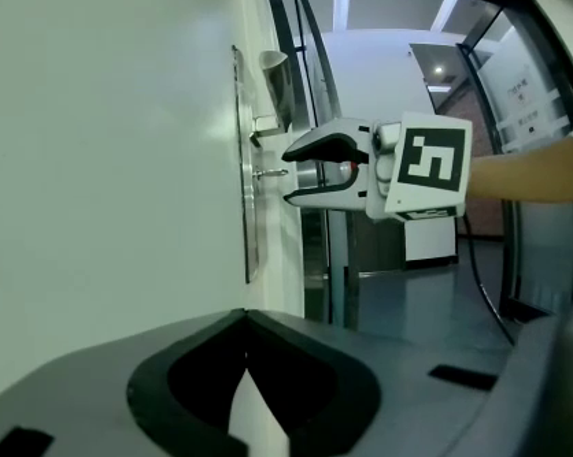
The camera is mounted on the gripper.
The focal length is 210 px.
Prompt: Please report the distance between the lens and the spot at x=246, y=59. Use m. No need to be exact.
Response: That's 0.28 m.

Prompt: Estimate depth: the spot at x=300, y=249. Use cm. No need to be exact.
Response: 41 cm.

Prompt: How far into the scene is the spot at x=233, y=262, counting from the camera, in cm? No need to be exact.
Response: Depth: 21 cm.

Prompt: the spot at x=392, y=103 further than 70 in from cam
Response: Yes

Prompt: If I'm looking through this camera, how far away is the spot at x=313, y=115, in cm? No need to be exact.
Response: Depth: 133 cm.

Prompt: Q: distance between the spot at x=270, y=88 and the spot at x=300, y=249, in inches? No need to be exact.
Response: Around 12 in.

